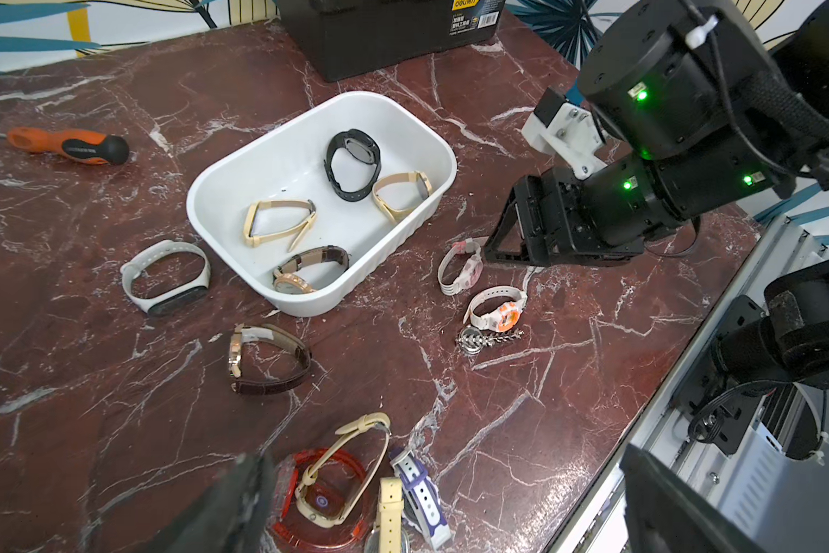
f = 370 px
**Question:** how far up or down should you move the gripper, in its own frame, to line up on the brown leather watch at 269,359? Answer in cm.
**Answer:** Down by 13.5 centimeters

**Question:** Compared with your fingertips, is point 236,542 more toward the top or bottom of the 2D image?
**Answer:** Bottom

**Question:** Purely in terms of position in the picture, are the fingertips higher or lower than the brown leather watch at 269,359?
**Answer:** Lower

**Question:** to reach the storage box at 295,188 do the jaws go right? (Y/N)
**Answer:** N

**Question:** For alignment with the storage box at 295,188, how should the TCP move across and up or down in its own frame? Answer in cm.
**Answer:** Left by 17.0 centimeters, then down by 3.2 centimeters

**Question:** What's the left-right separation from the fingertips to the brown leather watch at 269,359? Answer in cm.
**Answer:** Left by 15.8 centimeters

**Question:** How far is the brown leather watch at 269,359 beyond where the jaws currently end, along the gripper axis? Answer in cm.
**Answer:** 19.2 centimeters

